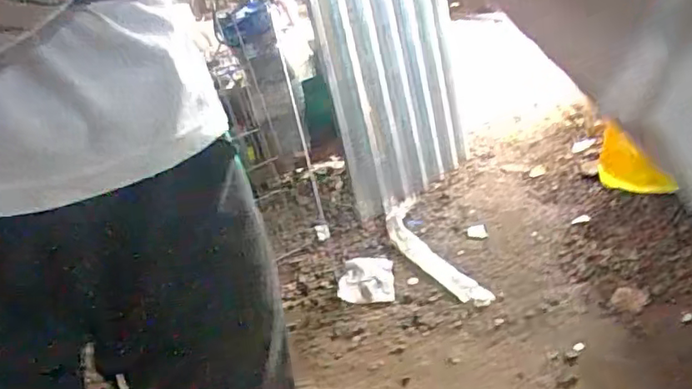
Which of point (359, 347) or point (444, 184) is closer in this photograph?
point (359, 347)

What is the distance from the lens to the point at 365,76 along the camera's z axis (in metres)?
1.91

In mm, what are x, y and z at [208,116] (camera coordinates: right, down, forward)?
(-121, -69, 521)

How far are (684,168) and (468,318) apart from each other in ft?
4.51

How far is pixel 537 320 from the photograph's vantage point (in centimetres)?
150.7

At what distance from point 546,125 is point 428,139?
0.66m

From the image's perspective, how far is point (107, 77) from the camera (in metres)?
0.43

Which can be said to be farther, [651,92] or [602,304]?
[602,304]

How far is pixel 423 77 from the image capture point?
2092 mm

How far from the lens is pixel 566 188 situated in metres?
1.98

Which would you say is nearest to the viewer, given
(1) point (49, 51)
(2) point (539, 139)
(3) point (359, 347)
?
(1) point (49, 51)

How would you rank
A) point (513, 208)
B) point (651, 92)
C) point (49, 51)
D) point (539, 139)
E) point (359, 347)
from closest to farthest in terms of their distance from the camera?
point (651, 92)
point (49, 51)
point (359, 347)
point (513, 208)
point (539, 139)

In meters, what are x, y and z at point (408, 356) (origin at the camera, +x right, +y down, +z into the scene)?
(0.151, 0.395, 1.434)

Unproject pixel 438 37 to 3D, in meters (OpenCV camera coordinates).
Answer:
(0.333, -0.565, 2.129)

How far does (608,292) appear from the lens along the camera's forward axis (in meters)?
1.54

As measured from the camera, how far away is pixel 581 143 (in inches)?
88.28

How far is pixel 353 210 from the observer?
1.98 m

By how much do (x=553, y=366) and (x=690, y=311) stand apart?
35.1cm

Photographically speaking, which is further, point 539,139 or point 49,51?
point 539,139

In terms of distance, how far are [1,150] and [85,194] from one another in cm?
6.4

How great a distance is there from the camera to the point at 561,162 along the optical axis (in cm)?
214.0

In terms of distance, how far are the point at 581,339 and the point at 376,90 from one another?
0.99 meters

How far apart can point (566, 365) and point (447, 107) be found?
110.7 cm
